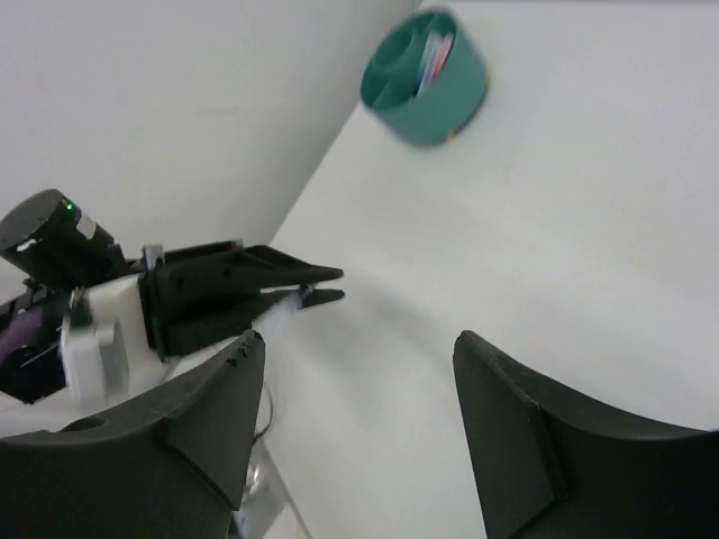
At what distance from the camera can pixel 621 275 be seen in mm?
382

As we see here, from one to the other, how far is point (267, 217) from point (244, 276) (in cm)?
57.1

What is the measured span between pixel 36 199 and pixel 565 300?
16.96 inches

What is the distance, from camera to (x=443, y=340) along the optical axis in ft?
1.573

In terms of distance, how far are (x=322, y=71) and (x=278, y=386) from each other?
54.3 centimetres

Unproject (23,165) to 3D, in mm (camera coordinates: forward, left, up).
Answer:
(616, 482, 151)

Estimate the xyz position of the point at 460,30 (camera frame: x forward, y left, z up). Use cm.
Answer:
(49.5, -10.7, 27.3)

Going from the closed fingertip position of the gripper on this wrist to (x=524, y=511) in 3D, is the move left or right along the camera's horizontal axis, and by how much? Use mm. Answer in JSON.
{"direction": "right", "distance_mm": 33}

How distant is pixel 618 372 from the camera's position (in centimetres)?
35.8

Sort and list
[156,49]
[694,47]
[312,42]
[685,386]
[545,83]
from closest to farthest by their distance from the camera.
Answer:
[685,386] → [694,47] → [545,83] → [156,49] → [312,42]

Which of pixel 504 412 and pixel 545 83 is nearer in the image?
pixel 504 412

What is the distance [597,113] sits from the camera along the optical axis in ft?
1.477

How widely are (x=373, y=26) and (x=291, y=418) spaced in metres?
0.678

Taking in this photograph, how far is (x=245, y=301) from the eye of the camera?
312 mm

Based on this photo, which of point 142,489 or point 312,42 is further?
point 312,42

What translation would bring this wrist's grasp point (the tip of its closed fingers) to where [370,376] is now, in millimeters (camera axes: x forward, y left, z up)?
(381, -8, -102)

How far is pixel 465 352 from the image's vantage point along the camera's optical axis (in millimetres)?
133

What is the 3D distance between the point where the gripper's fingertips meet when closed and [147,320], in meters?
0.192

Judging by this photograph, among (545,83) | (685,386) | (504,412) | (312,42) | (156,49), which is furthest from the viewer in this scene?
(312,42)

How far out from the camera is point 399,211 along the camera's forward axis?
593 millimetres

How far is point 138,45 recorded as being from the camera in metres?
0.623

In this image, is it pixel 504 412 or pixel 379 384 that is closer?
pixel 504 412

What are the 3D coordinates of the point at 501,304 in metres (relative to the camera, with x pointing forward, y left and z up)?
(0.449, -0.139, -0.033)

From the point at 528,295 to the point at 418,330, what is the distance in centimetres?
13.1

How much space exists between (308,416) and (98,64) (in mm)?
564

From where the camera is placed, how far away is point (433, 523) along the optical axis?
416 millimetres

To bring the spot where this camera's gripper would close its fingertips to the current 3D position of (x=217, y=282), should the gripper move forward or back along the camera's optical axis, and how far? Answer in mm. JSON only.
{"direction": "forward", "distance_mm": 145}
